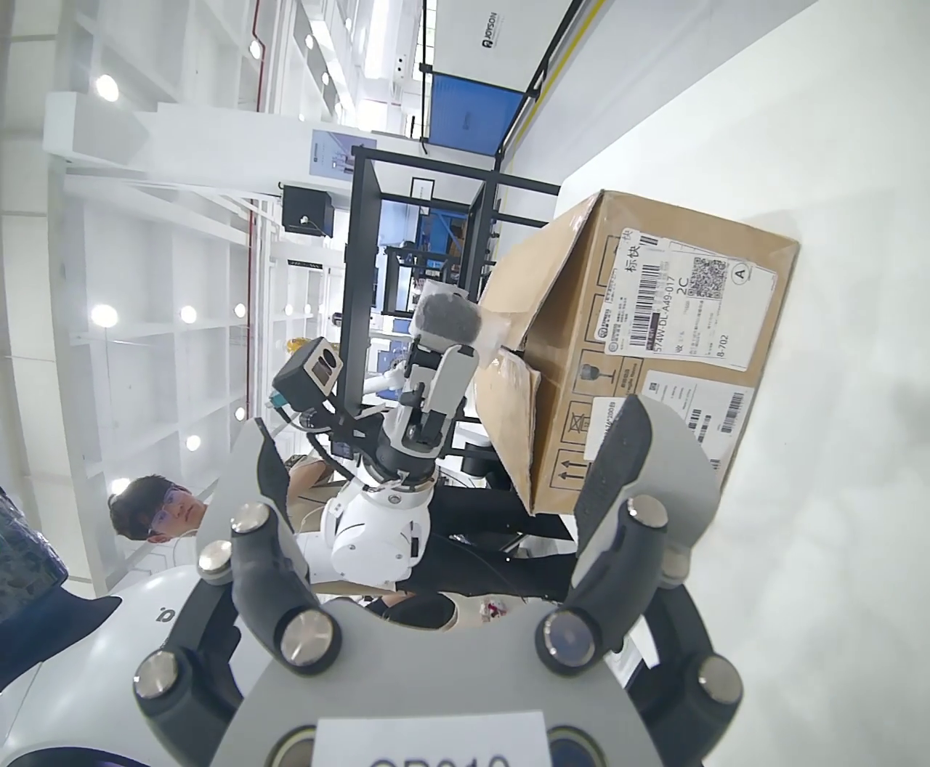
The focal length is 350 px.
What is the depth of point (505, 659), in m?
0.056
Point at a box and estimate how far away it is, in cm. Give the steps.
Pixel: (641, 296)
Opposite edges: (569, 512), (661, 202)
Apparent size = sqrt((661 - 569)**2 + (512 - 202)**2) = 323 px
Real size ~ 23.7 cm
Depth = focal length * real size / apparent size = 350 * 23.7 / 323 = 25.7 cm
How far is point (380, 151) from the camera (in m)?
0.835
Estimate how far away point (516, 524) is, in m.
1.034
